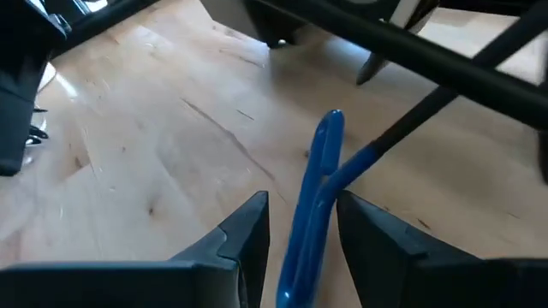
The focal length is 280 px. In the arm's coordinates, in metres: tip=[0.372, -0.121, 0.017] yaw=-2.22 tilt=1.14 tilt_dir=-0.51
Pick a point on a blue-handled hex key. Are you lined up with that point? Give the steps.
Blue-handled hex key: at (312, 197)
Going straight down, the gripper lands at: (309, 211)
Offset right in the picture: about 0.001 m
Offset up in the picture: about 0.010 m
Picture right, in the arm's axes = (cos(yaw), sin(yaw)) = (cos(-2.22), sin(-2.22)) = (-0.605, -0.797)
Picture up, in the arm's axes = (-sin(yaw), cos(yaw)) = (0.797, -0.605)
Move = offset right * picture right + offset up * picture up = 0.001 * (-0.605, -0.797) + 0.010 * (0.797, -0.605) = (0.007, -0.007) m
New position = tip + move = (0.372, -0.121) + (0.007, -0.007) = (0.379, -0.128) m
Length of the move = sqrt(0.007^2 + (-0.007)^2) = 0.010 m
Lined up (within 0.02 m)? 0.010 < 0.02, so yes
